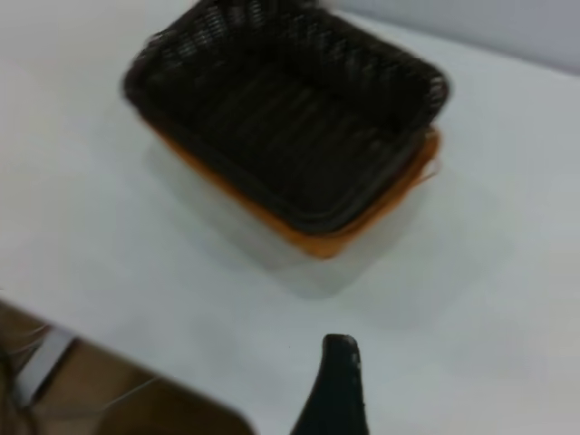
[request] Say which is more distant from the camera: the black basket located at column 290, row 136 or the brown basket located at column 317, row 240.
[reply] the black basket
[request] Say which is more distant from the camera: the spot at column 375, row 352 or the spot at column 212, row 34.
[reply] the spot at column 212, row 34
[request] Say which is more distant from the camera: the spot at column 19, row 105 or the spot at column 393, row 342.
[reply] the spot at column 19, row 105
[request] Say which is more distant from the camera: the spot at column 132, row 16 or the spot at column 406, row 291.
[reply] the spot at column 132, row 16
[request] The spot at column 536, row 217: less than 30 cm from camera? (yes/no)
[reply] no
[request] Between the black basket located at column 290, row 136 and the spot at column 406, row 291, how far is it? Use cm.
[reply] 21.2 cm
